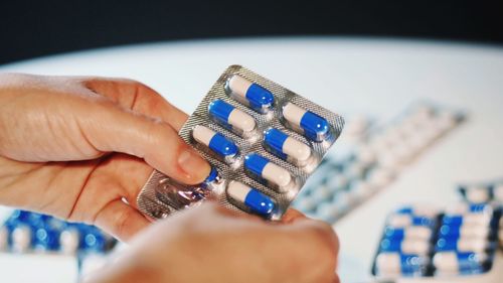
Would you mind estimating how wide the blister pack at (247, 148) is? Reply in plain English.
The estimated width of the blister pack at (247, 148) is 5.7 cm.
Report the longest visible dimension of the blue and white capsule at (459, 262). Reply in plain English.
A ruler laid along the blue and white capsule at (459, 262) would read about 2.2 cm.
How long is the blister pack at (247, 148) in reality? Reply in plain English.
The longest side of the blister pack at (247, 148) is approximately 8.1 cm.
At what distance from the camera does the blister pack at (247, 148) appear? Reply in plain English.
The blister pack at (247, 148) is at a depth of 47.9 cm.
